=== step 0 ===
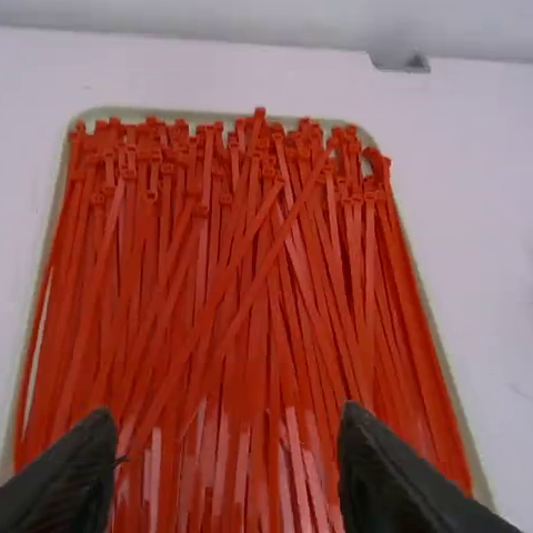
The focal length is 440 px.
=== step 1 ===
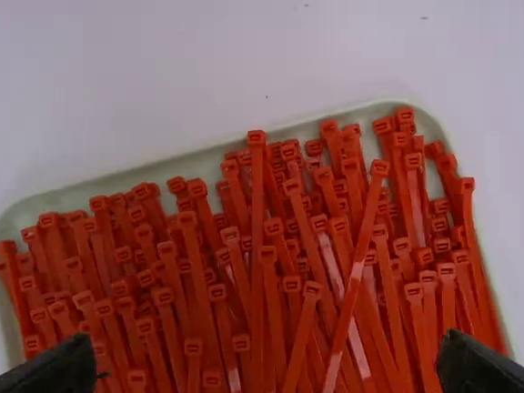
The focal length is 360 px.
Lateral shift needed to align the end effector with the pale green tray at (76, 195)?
4.2 inches to the left
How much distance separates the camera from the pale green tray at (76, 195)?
~7.8 inches
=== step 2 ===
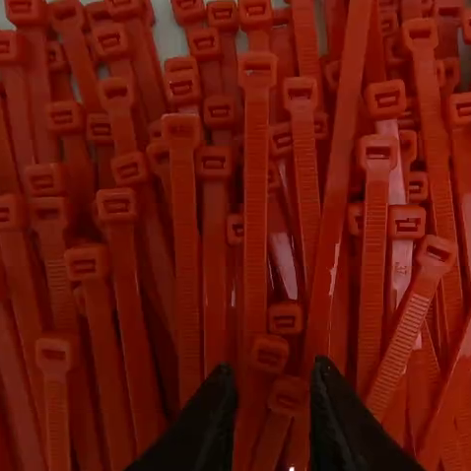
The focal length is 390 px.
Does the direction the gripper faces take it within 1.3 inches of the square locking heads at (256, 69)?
nope
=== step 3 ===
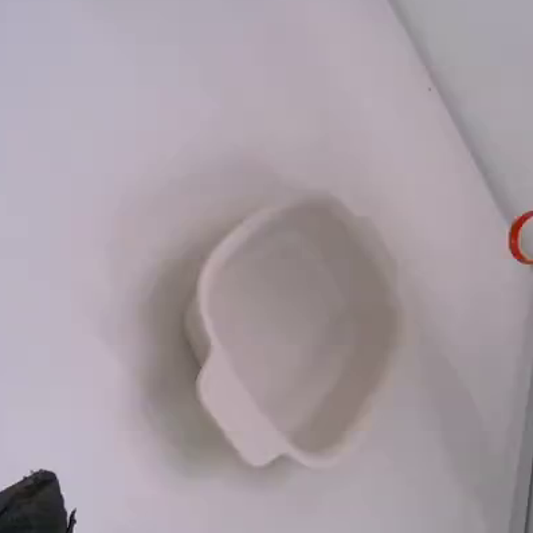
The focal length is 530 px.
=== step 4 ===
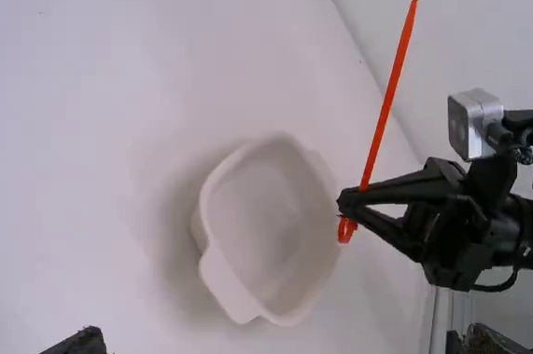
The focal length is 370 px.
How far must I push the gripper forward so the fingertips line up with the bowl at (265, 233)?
~9.8 inches
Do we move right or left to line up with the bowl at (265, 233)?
left
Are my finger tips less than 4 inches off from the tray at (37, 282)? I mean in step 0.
nope
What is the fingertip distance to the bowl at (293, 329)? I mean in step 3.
~10.8 inches
